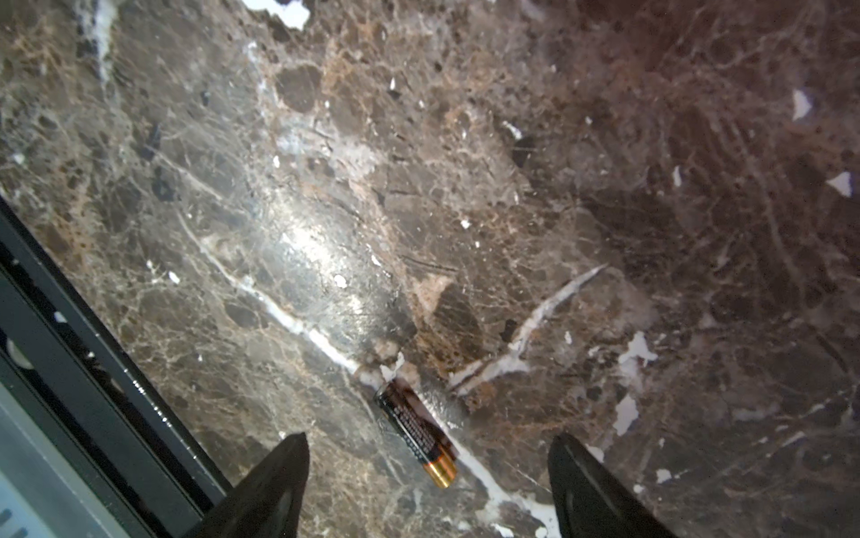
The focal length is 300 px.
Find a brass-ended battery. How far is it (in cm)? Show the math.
Pixel: (416, 430)
Edge pixels: (385, 385), (453, 479)
Span in pixels = √((453 - 385)² + (479 - 385)²) = 116 px
Physical span ≈ 4.4 cm
Distance from the camera = focal length · physical span / span in pixels = 300 · 4.4 / 116 = 11.4 cm
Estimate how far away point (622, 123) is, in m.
0.10
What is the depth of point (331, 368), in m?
0.12
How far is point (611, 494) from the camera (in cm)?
6.7
